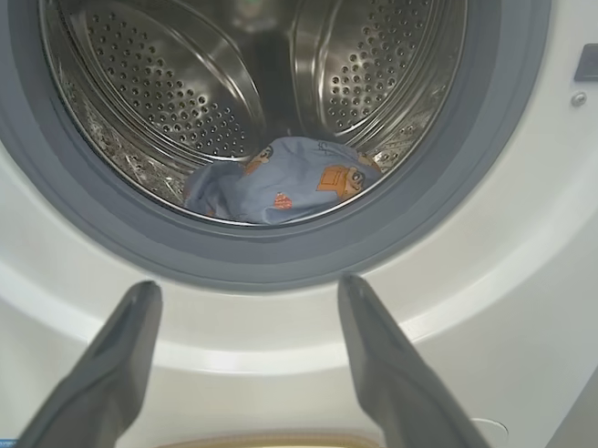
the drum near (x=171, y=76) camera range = 50.8 cm
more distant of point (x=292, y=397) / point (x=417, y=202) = Point (x=292, y=397)
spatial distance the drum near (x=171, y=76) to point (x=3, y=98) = 29.5 cm
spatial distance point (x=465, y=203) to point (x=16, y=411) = 40.6 cm
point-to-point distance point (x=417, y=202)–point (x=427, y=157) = 3.1 cm
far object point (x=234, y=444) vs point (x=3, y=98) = Point (x=234, y=444)
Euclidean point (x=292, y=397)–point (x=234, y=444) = 7.3 cm
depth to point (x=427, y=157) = 30.5 cm
